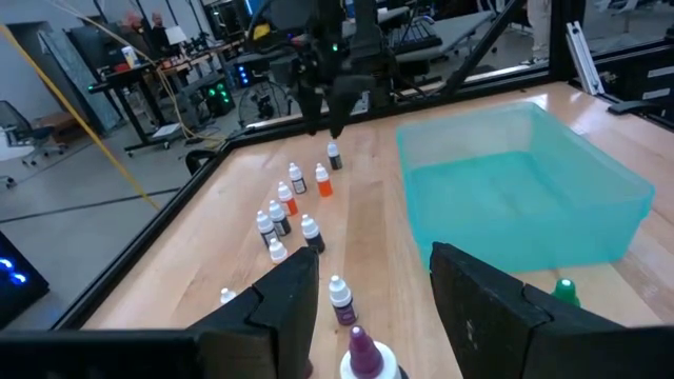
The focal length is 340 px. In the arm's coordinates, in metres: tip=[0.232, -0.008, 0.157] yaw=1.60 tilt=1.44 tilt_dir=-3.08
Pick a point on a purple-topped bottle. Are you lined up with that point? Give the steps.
Purple-topped bottle: at (365, 353)
Where the gripper would land if lowered straight down: below the picture
Gap right in the picture ~ -0.013 m
Gap up in the picture ~ 0.008 m
Picture right, in the arm's axes = (cos(yaw), sin(yaw)) = (cos(1.60), sin(1.60)) = (-0.029, 1.000)
Picture up, in the arm's axes = (-sin(yaw), cos(yaw)) = (-1.000, -0.029)
Move = gap right * picture right + gap up * picture up = -0.013 * (-0.029, 1.000) + 0.008 * (-1.000, -0.029) = (-0.008, -0.013) m
Target = tip + move = (0.232, -0.008) + (-0.008, -0.013) = (0.224, -0.021) m
Distance to move = sqrt((-0.008)**2 + (-0.013)**2) = 0.015 m
Lined up (within 0.02 m)? 0.015 < 0.02, so yes
